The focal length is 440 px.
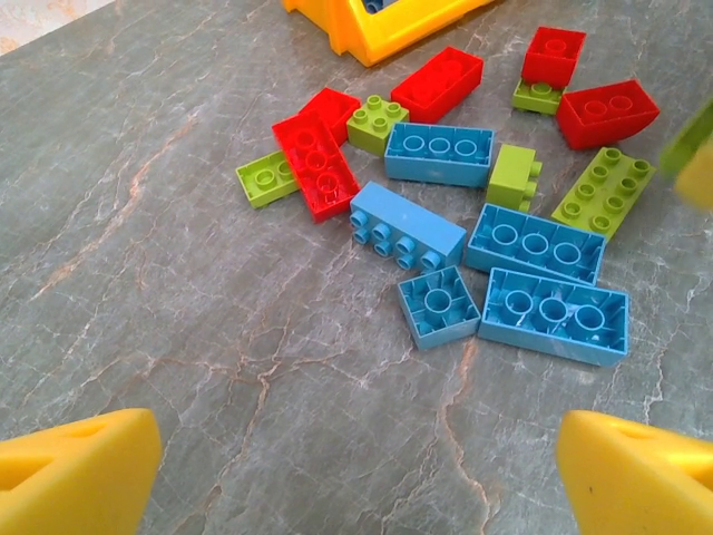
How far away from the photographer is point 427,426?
8.24 inches

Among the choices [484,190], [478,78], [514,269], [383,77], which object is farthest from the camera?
[383,77]

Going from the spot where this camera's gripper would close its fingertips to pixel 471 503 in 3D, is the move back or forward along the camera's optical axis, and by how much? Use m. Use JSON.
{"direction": "forward", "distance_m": 0.097}

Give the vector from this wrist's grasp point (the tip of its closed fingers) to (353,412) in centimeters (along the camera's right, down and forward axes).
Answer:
(0.0, 3.7, 12.3)

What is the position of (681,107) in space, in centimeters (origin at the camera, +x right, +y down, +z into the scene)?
(22.2, -10.8, 29.2)

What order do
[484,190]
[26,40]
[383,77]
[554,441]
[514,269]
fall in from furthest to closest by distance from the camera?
[26,40]
[383,77]
[484,190]
[514,269]
[554,441]

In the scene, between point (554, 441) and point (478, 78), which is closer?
point (554, 441)

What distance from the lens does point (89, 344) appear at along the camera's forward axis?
10.03 inches

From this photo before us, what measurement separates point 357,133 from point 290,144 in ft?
0.167

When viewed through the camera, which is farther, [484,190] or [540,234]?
[484,190]

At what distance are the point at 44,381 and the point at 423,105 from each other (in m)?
0.288

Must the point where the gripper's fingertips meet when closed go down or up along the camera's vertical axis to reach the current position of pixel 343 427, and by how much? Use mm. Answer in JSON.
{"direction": "down", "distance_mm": 43}

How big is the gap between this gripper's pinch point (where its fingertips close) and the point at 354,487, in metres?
0.125

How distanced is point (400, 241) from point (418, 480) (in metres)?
0.116

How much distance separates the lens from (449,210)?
0.272m

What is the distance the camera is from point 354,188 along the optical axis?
264 millimetres

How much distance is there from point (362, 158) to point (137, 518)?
0.838ft

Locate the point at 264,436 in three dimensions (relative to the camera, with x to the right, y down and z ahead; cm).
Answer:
(-4.3, 8.3, 21.6)

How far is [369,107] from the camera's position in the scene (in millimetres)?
299

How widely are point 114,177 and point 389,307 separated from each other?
0.763 ft

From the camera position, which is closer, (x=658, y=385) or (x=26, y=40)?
(x=658, y=385)

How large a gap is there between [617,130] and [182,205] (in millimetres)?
287

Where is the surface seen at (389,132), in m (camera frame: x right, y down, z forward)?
(0.025, -0.090, 0.287)

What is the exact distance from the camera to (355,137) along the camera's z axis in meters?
0.301

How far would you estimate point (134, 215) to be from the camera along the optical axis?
0.994 ft

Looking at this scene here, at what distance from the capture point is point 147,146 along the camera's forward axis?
1.113ft

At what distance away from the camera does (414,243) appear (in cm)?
23.1
